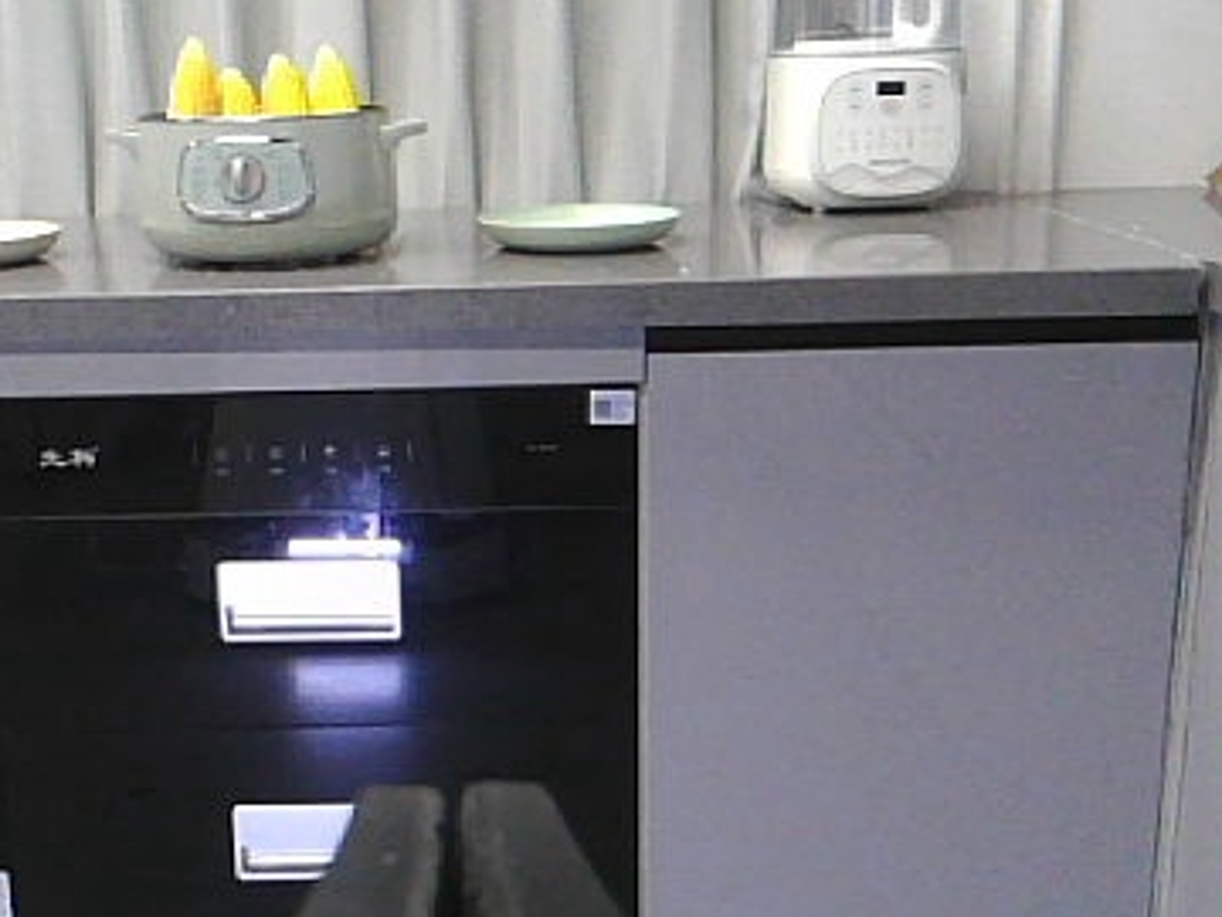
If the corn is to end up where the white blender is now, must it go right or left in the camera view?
right
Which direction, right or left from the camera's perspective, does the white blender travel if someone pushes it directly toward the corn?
left
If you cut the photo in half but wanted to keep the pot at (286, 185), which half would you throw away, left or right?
right
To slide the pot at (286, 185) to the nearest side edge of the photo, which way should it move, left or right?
left
